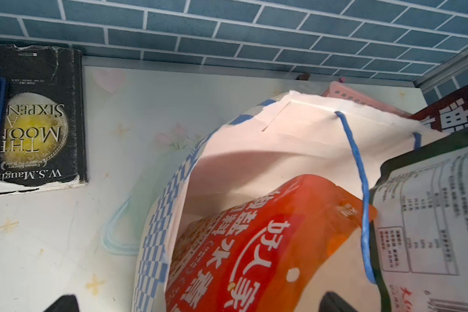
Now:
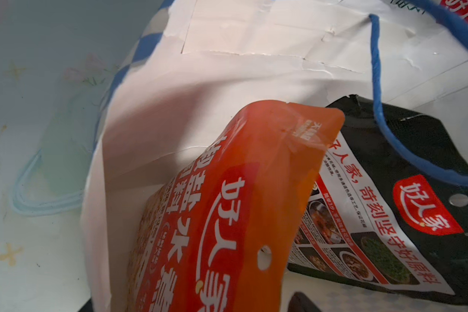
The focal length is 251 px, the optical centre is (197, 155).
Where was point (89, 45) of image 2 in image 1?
[177, 115]
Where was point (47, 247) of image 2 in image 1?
[122, 284]
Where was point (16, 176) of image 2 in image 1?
[109, 217]
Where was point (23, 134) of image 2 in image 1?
[119, 183]
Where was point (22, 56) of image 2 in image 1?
[128, 119]
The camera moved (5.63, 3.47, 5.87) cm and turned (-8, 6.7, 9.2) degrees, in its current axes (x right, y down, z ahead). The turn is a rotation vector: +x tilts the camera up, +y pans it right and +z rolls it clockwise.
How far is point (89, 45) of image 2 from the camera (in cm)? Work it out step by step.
In image 1: (177, 115)
Lens distortion: small, but non-square pixels can throw off triangulation
Depth ≈ 36.7 cm
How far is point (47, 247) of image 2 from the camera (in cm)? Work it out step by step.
In image 1: (122, 284)
Lens distortion: small, but non-square pixels can throw off triangulation
Depth ≈ 29.2 cm
